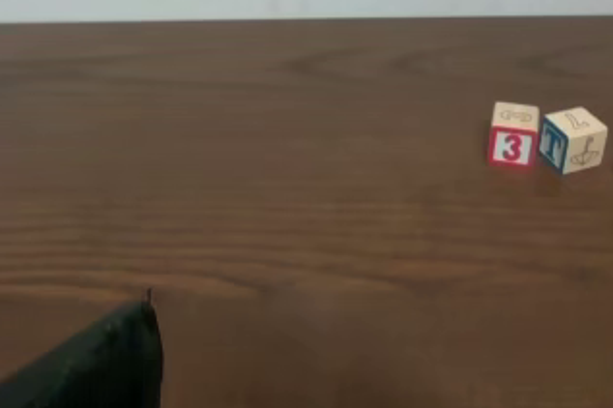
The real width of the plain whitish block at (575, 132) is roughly 41 mm.
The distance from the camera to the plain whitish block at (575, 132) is 389 mm.
